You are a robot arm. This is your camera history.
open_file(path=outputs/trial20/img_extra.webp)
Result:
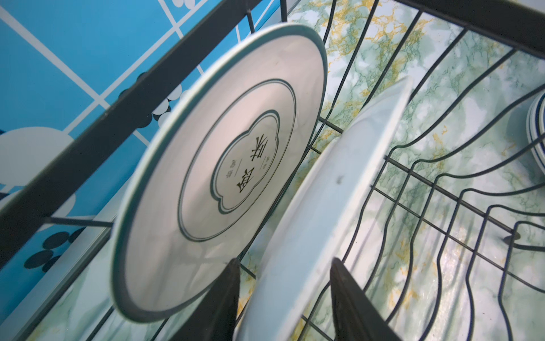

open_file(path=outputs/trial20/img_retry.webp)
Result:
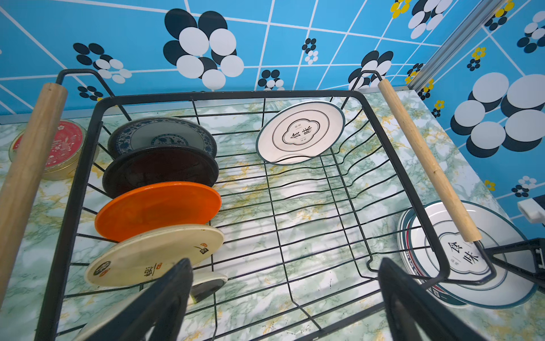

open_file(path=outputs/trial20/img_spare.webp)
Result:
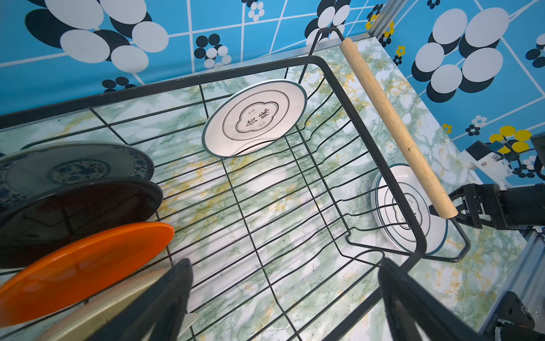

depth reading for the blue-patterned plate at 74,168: 22.1 cm
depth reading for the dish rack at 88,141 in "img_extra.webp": 7.8 cm
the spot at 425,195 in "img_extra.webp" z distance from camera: 22.0 cm
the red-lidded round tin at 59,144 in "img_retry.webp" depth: 32.7 cm
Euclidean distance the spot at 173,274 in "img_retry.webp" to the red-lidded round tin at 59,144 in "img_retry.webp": 42.2 cm
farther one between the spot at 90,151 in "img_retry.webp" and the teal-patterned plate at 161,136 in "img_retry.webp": The teal-patterned plate at 161,136 in "img_retry.webp"
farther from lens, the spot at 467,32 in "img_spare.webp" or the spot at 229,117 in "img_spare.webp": The spot at 467,32 in "img_spare.webp"
